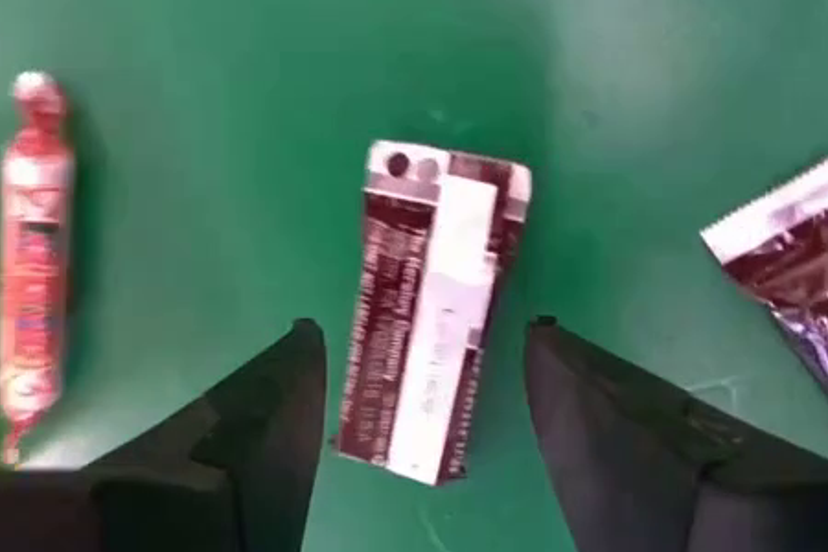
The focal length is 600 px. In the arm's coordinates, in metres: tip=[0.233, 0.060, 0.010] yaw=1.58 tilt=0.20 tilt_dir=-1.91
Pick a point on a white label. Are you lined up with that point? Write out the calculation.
White label: pixel (437, 254)
Spot straight below the gripper: (432, 329)
Offset right in the picture ≈ 0.000 m
Offset up in the picture ≈ 0.014 m
Picture right, in the arm's axes = (cos(yaw), sin(yaw)) = (cos(1.58), sin(1.58)) = (-0.009, 1.000)
Picture up, in the arm's axes = (-sin(yaw), cos(yaw)) = (-1.000, -0.009)
Move = offset right × picture right + offset up × picture up = 0.000 × (-0.009, 1.000) + 0.014 × (-1.000, -0.009) = (-0.014, 0.000) m
New position = tip + move = (0.233, 0.060) + (-0.014, 0.000) = (0.219, 0.060) m
Length of the move = √((-0.014)² + 0.000²) = 0.014 m
Lined up (within 0.02 m)? 0.014 < 0.02, so yes
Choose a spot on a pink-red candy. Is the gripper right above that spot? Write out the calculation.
Pink-red candy: pixel (37, 289)
Spot straight below the gripper: (432, 329)
Offset right in the picture ≈ -0.086 m
Offset up in the picture ≈ 0.004 m
Picture right, in the arm's axes = (cos(yaw), sin(yaw)) = (cos(1.58), sin(1.58)) = (-0.009, 1.000)
Picture up, in the arm's axes = (-sin(yaw), cos(yaw)) = (-1.000, -0.009)
Move = offset right × picture right + offset up × picture up = -0.086 × (-0.009, 1.000) + 0.004 × (-1.000, -0.009) = (-0.003, -0.086) m
New position = tip + move = (0.233, 0.060) + (-0.003, -0.086) = (0.230, -0.026) m
Length of the move = √((-0.003)² + (-0.086)²) = 0.086 m
Lined up (within 0.02 m)? 0.086 ≥ 0.02, so no
